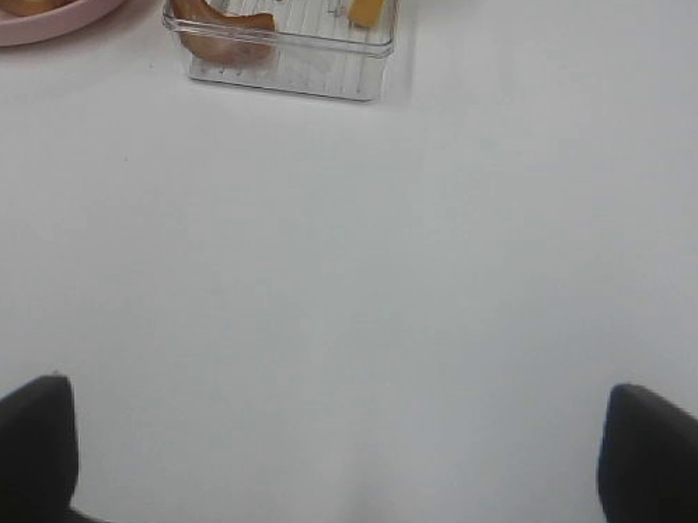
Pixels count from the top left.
Q: Is the spot at x=463, y=100 nearer to the camera than the spot at x=135, y=345, or the other way round?
A: the spot at x=135, y=345
Q: distance camera the spot at x=442, y=340
Measure in centimetres. Roughly is fine. Don't use digits.
A: thirty-five centimetres
Q: Which of the spot at x=334, y=260 or the spot at x=58, y=417 is the shorter distance from the camera?
A: the spot at x=58, y=417
Q: Has the spot at x=188, y=513 got more than 14 centimetres of space between it and the camera?
A: yes
Q: From the spot at x=110, y=126, how far is the spot at x=334, y=260? Measure in centimetres. Roughly is fine. Don't use digits.
A: sixteen centimetres
Q: depth of the spot at x=110, y=126
Measure in centimetres. Roughly is fine. Don't use digits.
A: forty-one centimetres
